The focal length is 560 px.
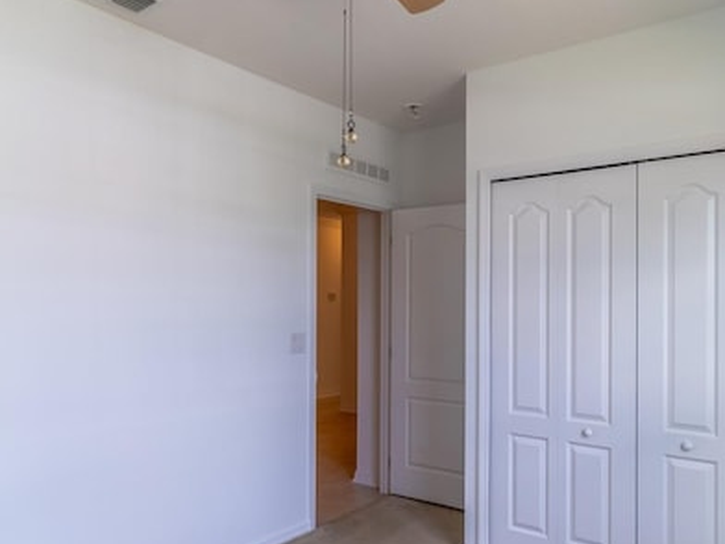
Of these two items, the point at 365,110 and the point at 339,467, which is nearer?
the point at 365,110

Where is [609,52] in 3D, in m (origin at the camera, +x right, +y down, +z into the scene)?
(1.22, -1.07, 2.65)

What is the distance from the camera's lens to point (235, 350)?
10.4ft

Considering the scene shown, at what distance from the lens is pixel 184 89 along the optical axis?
3.04m

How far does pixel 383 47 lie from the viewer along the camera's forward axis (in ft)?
9.50

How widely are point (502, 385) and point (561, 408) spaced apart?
1.14ft

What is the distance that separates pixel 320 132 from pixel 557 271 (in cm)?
182

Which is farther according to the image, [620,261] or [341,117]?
[341,117]

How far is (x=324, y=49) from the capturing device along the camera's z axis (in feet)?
9.77

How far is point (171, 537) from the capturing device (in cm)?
285

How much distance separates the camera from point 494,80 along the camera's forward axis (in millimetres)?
3063

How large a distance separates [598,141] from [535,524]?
6.55 feet

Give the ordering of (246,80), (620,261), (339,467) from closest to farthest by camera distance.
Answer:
(620,261)
(246,80)
(339,467)

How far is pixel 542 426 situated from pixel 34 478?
230cm

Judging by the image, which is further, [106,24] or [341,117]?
[341,117]

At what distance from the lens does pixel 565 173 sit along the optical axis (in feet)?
9.10

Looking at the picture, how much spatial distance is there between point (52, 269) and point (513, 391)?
224 centimetres

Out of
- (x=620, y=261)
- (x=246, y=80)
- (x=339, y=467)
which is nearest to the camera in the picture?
(x=620, y=261)

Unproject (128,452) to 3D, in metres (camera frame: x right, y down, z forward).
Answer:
(-1.07, 0.85, 2.71)

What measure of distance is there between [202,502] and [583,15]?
304 cm

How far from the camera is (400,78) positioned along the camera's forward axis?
329 cm

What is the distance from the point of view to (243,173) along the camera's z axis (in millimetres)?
3278

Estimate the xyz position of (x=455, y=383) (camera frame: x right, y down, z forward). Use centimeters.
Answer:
(67, 79, 384)
